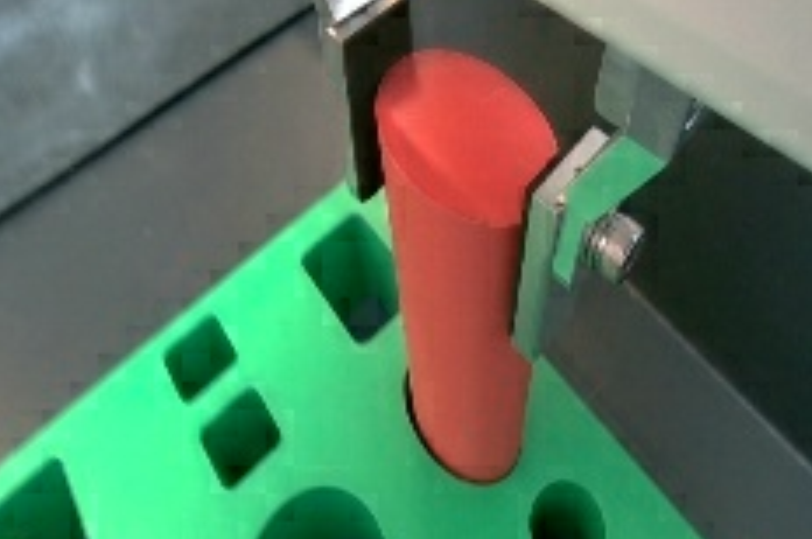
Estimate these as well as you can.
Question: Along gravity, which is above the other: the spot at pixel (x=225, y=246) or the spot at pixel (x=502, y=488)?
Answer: spot at pixel (x=502, y=488)

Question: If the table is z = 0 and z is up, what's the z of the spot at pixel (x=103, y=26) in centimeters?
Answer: 3.8

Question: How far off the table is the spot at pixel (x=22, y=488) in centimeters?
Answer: 4.6

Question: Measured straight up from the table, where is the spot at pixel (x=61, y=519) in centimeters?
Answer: 2.1

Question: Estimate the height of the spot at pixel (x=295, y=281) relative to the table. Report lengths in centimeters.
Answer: 4.8

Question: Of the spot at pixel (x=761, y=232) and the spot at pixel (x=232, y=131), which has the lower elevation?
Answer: spot at pixel (x=232, y=131)

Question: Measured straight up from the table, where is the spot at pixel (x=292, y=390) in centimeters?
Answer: 4.8

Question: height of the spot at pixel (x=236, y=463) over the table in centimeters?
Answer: 2.2

